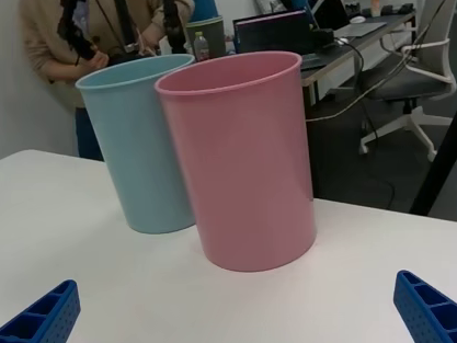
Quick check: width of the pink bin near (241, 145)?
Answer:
0.140m
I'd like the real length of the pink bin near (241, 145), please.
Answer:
0.267m
